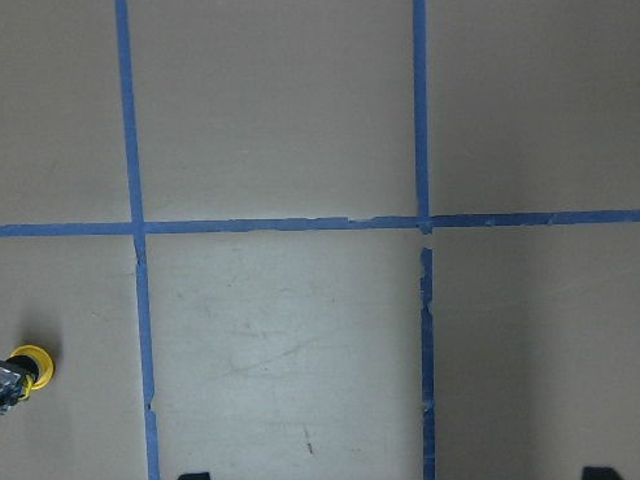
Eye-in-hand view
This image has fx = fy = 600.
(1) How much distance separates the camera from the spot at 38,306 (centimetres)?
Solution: 52.9 centimetres
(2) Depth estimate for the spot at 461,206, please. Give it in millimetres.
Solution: 495 millimetres
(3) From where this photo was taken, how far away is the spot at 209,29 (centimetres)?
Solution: 50.2 centimetres
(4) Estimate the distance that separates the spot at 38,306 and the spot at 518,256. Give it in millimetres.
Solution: 412 millimetres
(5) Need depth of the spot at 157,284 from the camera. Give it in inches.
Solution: 20.4 inches
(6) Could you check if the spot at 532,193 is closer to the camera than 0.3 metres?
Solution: No
